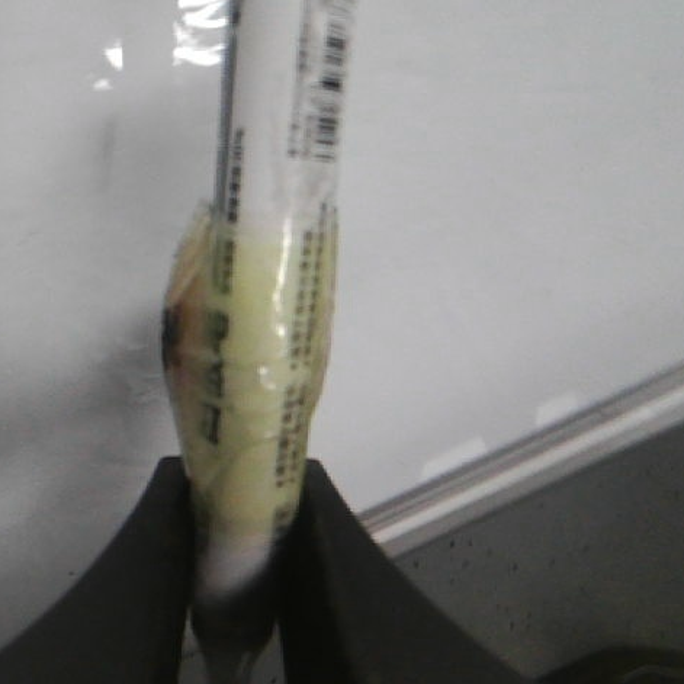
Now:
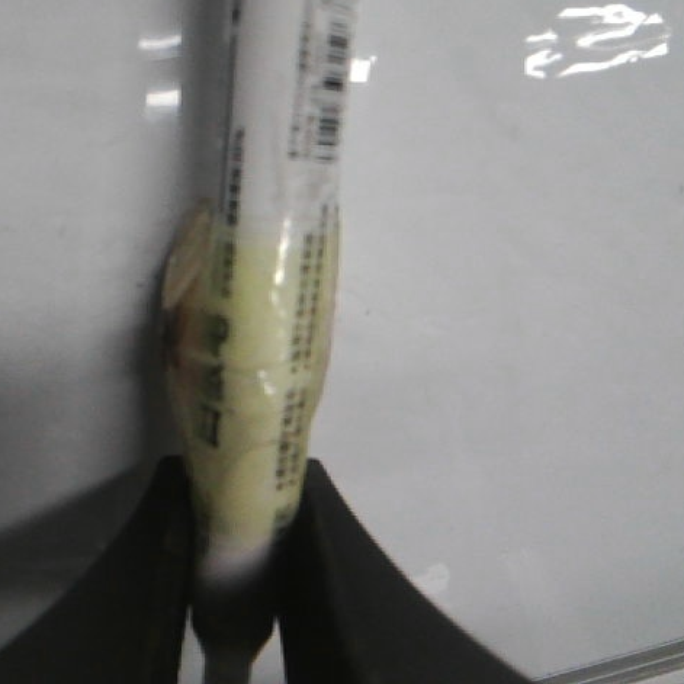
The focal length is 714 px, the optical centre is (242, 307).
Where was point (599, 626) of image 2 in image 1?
[487, 422]
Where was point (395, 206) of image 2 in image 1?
[188, 140]
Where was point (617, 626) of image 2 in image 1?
[504, 419]
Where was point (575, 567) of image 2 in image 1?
[446, 379]
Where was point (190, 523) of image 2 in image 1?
on the gripper
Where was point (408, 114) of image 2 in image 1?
[171, 71]
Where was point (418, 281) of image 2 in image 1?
hidden
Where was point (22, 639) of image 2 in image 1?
on the gripper
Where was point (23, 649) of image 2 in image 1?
on the gripper
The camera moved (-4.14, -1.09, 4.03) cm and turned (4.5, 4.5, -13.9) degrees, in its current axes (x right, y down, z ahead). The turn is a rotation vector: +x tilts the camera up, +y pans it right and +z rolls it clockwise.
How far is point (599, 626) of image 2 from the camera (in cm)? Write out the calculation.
In image 1: (487, 422)
Lens distortion: small
Corrected for the turn = (487, 422) rotated by (-4.5, -4.5, 13.9) degrees = (389, 526)
Shift in x = 389 - 599 = -210 px
Pixels from centre = 389 - 242 = 147 px
Depth = (focal length · move right - pixels from centre · move ahead) / shift = (714 · (-4.14) - 147 · 4.03) / (-210) = (-2955.96 - 592.41) / (-210) = -3548.37 / (-210) = 16.9 cm
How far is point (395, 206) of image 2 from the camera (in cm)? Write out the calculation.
In image 1: (188, 140)
Lens distortion: small
Corrected for the turn = (188, 140) rotated by (-4.5, -4.5, 13.9) degrees = (168, 182)
Shift in x = 168 - 395 = -227 px
Pixels from centre = 168 - 242 = -74 px
Depth = (focal length · move right - pixels from centre · move ahead) / shift = (714 · (-4.14) - (-74) · 4.03) / (-227) = (-2955.96 - (-298.22)) / (-227) = -2657.74 / (-227) = 11.7 cm
